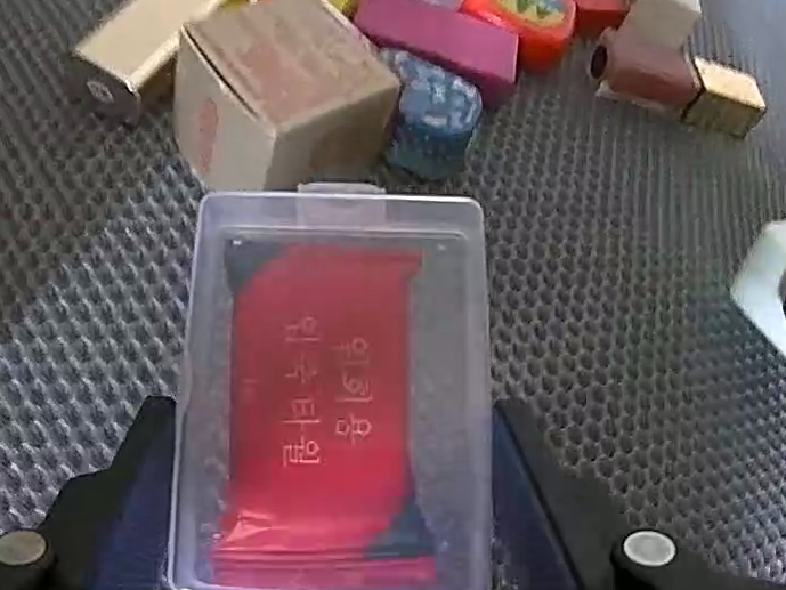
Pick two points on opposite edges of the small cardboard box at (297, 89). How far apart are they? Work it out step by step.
Actual size: about 6.5 cm
Opposite edges: (174, 106), (396, 76)
Apparent size = sqrt((396 - 174)^2 + (106 - 76)^2) = 224 px
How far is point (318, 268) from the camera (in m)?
0.123
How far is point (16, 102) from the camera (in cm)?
21.3
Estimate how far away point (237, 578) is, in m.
0.101
